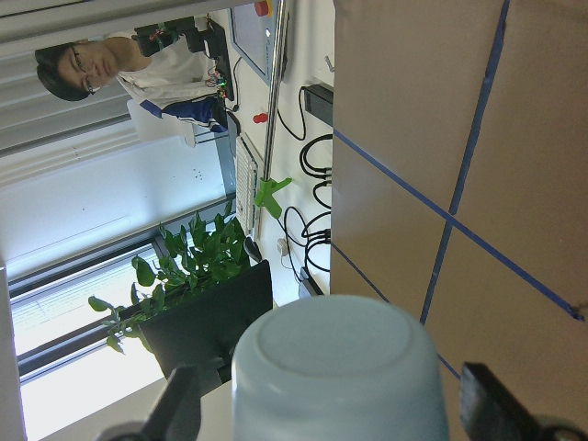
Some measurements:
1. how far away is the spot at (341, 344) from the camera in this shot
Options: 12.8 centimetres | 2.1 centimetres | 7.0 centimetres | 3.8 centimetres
12.8 centimetres
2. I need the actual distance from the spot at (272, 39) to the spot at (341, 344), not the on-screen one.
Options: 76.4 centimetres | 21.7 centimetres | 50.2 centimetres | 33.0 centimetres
76.4 centimetres
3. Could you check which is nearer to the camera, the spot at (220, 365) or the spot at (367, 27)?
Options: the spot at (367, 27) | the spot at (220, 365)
the spot at (367, 27)
